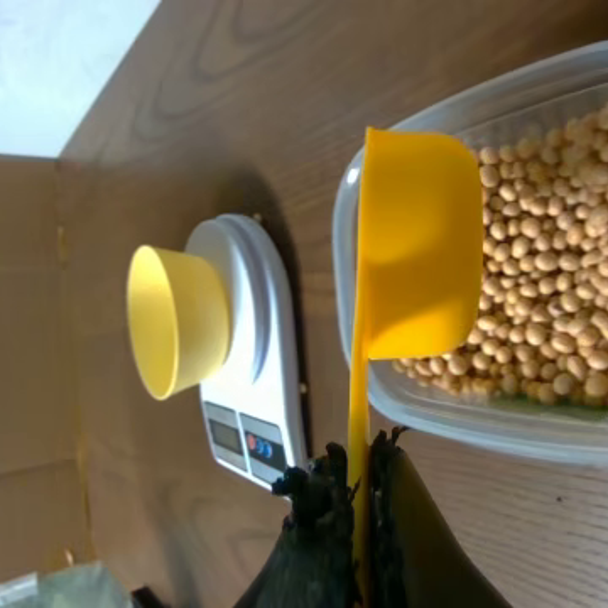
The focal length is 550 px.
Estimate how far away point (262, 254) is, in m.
0.40
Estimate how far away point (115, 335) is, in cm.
82.6
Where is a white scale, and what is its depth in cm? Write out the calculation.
Position in the image: (252, 407)
Edge pixels: (233, 216), (259, 483)
Apparent size = sqrt((259 - 233)**2 + (483 - 216)**2) = 268 px
Physical size ~ 21.8 cm
Distance from the camera = focal length * physical size / apparent size = 550 * 21.8 / 268 = 44.7 cm
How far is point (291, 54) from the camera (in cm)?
39.3
